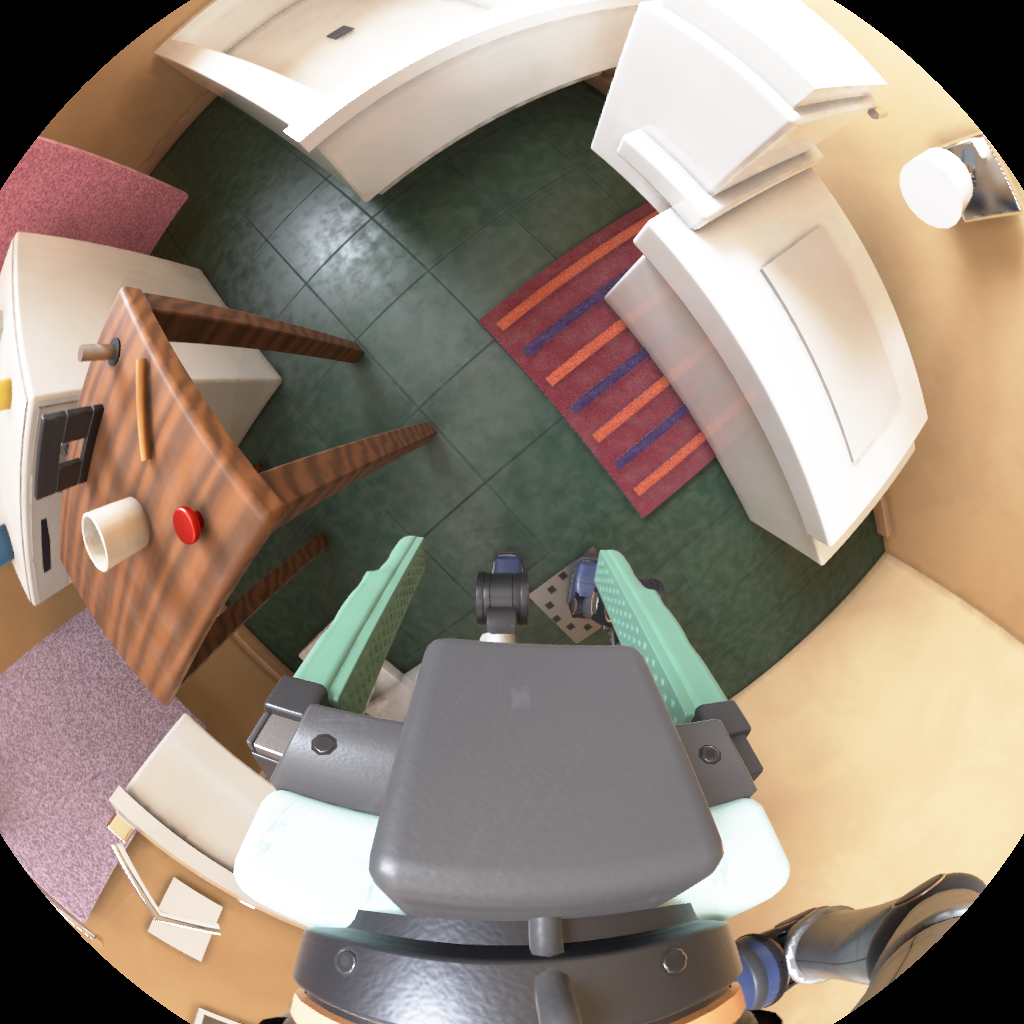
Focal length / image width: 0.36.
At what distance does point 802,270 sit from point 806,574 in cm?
126.1

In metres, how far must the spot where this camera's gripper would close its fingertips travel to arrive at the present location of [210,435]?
0.318

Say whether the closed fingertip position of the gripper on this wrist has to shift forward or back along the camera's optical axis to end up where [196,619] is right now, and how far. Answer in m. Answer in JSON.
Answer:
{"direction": "forward", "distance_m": 0.150}

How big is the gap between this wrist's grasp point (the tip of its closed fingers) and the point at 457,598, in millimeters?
1088

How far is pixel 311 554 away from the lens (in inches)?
40.39

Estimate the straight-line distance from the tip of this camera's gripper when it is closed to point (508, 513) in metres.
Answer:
0.945

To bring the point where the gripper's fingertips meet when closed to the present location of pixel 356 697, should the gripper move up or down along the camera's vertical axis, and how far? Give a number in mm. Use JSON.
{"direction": "down", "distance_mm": 25}

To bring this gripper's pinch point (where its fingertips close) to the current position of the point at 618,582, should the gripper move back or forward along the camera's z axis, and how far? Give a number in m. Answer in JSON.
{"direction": "back", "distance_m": 0.032}

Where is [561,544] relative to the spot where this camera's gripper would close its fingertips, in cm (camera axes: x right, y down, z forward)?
(15.7, 8.0, 97.4)

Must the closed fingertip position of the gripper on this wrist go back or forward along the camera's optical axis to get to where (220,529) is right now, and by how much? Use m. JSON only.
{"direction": "forward", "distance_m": 0.113}

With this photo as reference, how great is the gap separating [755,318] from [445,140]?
826 millimetres

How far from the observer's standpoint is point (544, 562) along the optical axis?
3.808 ft

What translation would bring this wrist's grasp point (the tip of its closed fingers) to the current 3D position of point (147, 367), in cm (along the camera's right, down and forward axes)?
(-39.0, -17.7, 6.0)

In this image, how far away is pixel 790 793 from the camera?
795 millimetres

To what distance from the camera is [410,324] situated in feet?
3.087

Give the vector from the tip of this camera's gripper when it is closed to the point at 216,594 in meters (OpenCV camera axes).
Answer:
(-0.328, 0.069, 0.137)

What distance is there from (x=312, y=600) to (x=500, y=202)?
1518mm

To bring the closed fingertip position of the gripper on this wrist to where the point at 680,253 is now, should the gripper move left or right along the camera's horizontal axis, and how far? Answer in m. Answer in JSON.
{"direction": "right", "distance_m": 0.278}

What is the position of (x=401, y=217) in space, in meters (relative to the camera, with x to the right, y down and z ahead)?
(-0.340, -0.906, 0.828)

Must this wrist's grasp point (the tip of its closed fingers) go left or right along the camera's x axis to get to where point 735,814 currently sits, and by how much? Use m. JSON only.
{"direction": "right", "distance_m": 0.035}
